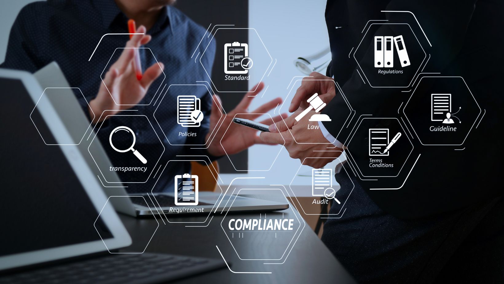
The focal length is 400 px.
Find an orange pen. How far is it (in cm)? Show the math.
Location: (136, 54)
Edges: (130, 19), (139, 80)
Apparent size = sqrt((139 - 130)^2 + (80 - 19)^2) = 62 px
Real size: about 10.2 cm
Depth = focal length * real size / apparent size = 400 * 10.2 / 62 = 65.8 cm
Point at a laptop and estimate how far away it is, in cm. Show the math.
Location: (100, 157)
Edges: (34, 74), (280, 210)
Apparent size = sqrt((280 - 34)^2 + (210 - 74)^2) = 281 px
Real size: about 40.3 cm
Depth = focal length * real size / apparent size = 400 * 40.3 / 281 = 57.4 cm
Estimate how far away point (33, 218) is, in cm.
42.3
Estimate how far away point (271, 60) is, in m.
0.605
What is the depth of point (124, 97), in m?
0.631
